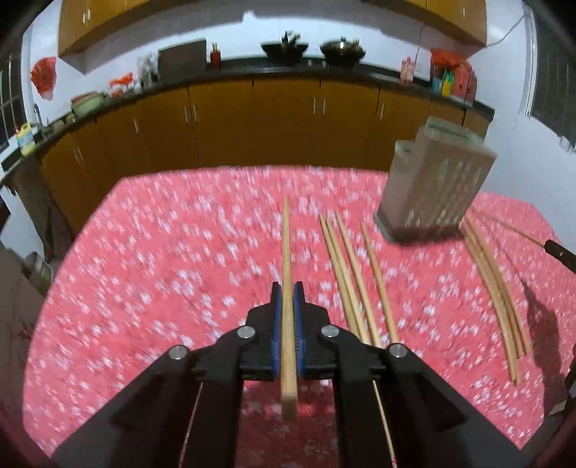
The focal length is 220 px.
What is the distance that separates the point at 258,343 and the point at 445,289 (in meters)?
0.24

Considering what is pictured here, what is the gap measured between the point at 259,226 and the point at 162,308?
0.489 ft

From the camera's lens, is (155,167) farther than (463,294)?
Yes

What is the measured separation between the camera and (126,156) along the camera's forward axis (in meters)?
1.21

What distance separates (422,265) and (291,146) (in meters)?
1.27

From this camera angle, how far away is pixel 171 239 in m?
0.25

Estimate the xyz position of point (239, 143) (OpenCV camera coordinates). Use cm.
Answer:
(-29.9, -57.8, 128.9)

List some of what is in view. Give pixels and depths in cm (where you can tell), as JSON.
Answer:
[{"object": "red flowered tablecloth", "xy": [162, 252], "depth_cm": 23.4}, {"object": "brown utensil holder", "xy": [432, 180], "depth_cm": 18.9}, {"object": "wooden chopstick", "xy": [287, 252]}]

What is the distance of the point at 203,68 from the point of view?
1.27 m

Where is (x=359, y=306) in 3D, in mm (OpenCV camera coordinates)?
(68, 68, 194)

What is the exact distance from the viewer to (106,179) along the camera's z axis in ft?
3.92

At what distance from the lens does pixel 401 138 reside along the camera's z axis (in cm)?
130.5

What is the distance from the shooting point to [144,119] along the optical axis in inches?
41.65

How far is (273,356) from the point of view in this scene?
2.55 inches

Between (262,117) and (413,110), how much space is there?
101.6 cm

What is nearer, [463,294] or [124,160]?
[463,294]

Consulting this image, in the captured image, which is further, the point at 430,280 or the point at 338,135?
the point at 338,135

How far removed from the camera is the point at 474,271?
22.0cm
